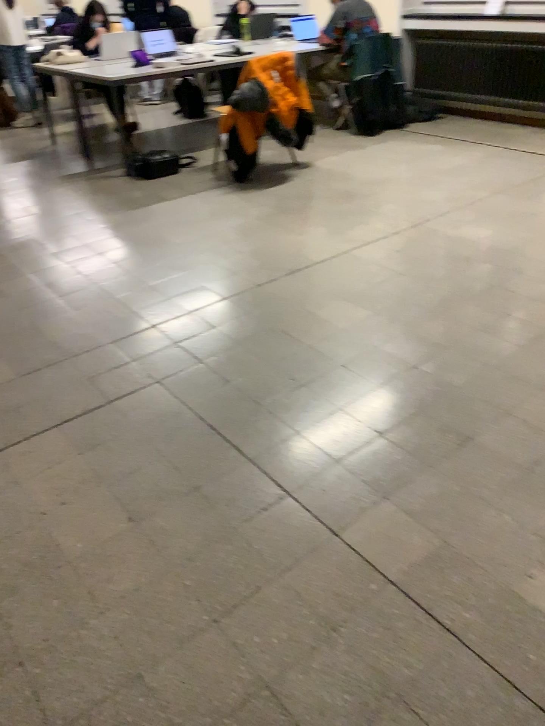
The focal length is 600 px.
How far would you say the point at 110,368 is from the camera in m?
2.42

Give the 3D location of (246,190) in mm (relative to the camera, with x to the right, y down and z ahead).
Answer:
(-176, -1196, 4371)

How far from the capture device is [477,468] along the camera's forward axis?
183cm

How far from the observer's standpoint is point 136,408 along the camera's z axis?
2.18 meters

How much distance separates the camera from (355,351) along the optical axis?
7.99 feet

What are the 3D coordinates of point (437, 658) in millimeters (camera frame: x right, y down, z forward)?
(366, 668, 1332)

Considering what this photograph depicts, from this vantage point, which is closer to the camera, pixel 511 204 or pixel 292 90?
pixel 511 204

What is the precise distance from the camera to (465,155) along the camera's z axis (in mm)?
4883

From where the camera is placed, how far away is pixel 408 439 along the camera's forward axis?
6.44 feet

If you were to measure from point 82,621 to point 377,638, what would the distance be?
70 cm

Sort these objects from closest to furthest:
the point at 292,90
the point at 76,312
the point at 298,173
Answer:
1. the point at 76,312
2. the point at 292,90
3. the point at 298,173

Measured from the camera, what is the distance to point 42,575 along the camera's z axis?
1581mm

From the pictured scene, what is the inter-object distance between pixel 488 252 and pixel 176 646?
102 inches

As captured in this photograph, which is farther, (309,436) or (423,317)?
(423,317)

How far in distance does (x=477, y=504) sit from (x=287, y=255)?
1940 mm

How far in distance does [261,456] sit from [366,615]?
2.07 feet

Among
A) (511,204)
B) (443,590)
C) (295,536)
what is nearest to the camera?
(443,590)

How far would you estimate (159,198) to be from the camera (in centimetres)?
430

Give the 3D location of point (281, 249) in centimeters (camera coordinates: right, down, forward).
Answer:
(5, -59, 338)

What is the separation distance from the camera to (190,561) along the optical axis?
5.23 feet

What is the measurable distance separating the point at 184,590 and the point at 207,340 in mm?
1241

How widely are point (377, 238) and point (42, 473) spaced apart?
90.4 inches

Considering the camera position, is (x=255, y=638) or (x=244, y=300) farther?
(x=244, y=300)
